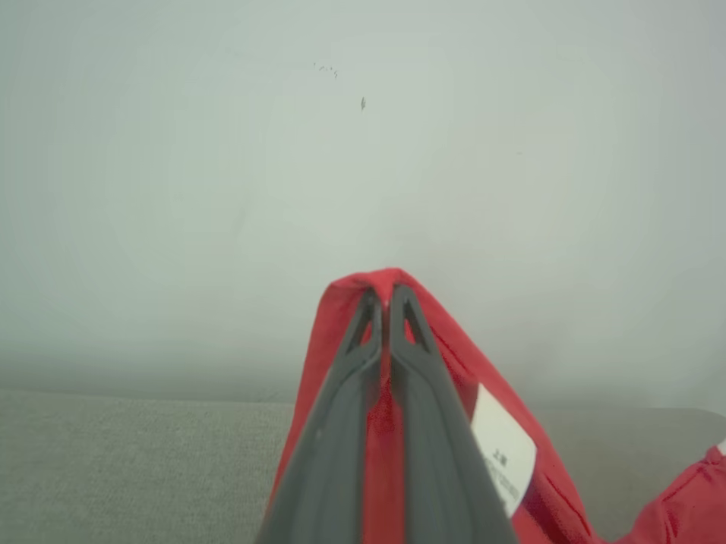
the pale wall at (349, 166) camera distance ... 13 inches
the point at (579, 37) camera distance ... 13 inches
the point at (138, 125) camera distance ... 12 inches
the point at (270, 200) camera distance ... 13 inches
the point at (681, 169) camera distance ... 16 inches
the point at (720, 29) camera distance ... 13 inches
